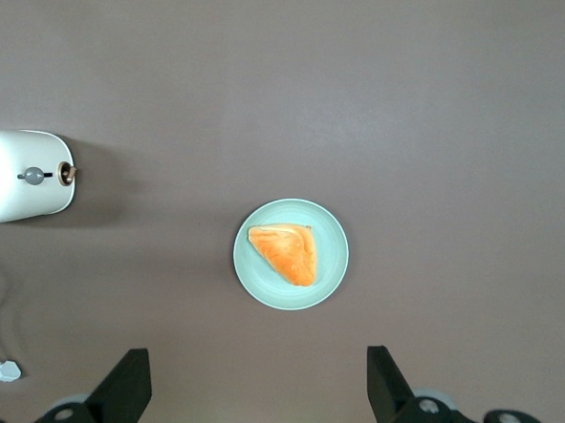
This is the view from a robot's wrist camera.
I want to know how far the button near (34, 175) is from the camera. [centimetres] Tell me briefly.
49.1cm or so.
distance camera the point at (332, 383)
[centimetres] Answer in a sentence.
The point at (332, 383) sits about 69.9cm away.
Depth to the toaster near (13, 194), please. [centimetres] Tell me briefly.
48.6cm, roughly.
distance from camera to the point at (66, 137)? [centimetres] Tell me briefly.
62.4cm.
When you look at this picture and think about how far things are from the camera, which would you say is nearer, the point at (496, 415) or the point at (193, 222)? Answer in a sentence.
That's the point at (496, 415).
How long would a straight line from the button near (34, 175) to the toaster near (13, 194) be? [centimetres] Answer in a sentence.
It comes to 3.6cm.
